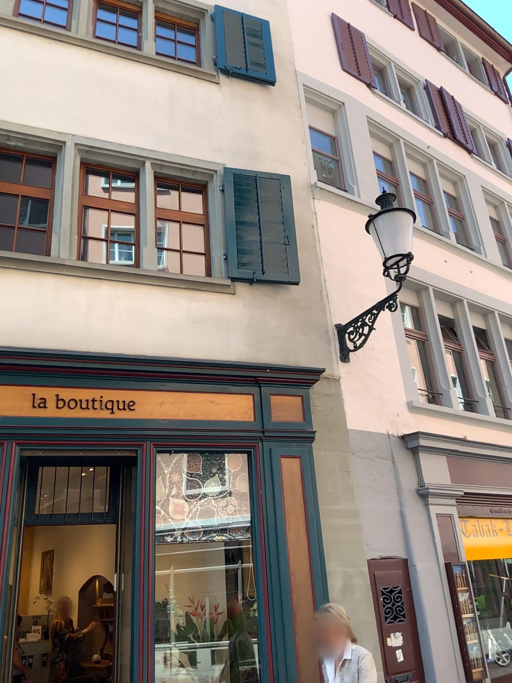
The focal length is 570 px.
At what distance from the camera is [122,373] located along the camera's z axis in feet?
15.6

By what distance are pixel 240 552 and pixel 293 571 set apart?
469 millimetres

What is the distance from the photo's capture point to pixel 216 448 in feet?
16.1

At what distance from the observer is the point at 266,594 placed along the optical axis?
453 centimetres

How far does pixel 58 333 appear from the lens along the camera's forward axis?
186 inches

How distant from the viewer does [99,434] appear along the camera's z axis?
14.9 ft

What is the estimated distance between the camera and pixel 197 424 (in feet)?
15.9

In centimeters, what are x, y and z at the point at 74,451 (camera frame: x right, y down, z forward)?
(-143, 87, 448)

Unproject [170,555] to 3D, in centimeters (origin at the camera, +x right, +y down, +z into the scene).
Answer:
(-70, 174, 462)

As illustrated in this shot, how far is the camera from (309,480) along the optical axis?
4.97 metres

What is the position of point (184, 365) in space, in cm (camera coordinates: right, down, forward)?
(-63, 22, 492)

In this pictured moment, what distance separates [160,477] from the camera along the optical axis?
15.3 ft

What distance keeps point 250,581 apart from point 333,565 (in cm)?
74

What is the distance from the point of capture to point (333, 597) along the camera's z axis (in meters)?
4.80
